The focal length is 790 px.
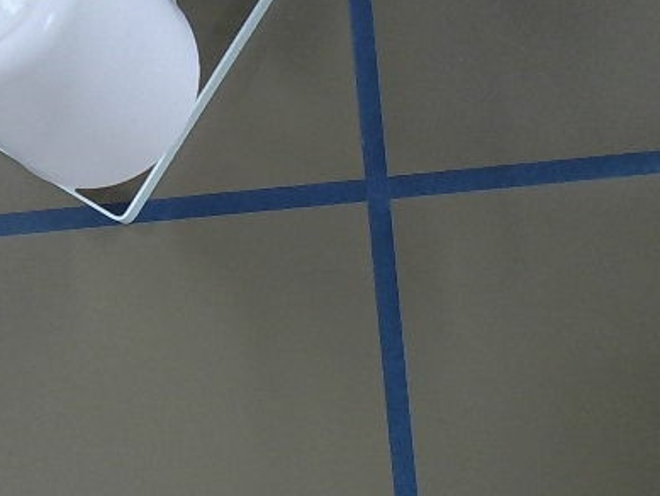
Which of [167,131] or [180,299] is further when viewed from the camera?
[180,299]

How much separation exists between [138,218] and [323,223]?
0.083 meters

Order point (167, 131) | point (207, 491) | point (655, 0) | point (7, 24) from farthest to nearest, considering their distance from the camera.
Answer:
point (655, 0), point (207, 491), point (167, 131), point (7, 24)

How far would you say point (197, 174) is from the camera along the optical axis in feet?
1.152

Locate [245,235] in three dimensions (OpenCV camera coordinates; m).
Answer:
(-0.038, -0.006, 0.349)

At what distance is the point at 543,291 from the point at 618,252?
0.119 feet

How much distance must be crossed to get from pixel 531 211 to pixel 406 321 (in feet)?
0.238

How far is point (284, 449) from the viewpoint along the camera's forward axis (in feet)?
1.123

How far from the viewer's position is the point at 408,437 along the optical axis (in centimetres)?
34.4

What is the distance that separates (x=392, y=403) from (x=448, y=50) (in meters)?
0.157

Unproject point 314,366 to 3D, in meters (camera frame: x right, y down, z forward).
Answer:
(-0.007, 0.052, 0.346)

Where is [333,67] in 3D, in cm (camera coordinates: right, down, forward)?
(0.1, -8.0, 35.6)

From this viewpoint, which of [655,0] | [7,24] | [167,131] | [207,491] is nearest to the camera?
[7,24]

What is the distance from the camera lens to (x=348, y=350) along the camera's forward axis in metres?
0.347

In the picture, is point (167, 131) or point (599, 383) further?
point (599, 383)

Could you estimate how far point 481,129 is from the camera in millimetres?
356

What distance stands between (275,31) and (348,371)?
0.154 m

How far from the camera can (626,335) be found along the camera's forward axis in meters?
0.351

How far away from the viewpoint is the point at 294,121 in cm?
35.4

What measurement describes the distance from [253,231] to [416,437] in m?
0.115

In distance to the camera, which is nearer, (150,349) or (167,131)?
(167,131)

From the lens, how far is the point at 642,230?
35.5 centimetres

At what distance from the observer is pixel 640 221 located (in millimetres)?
355
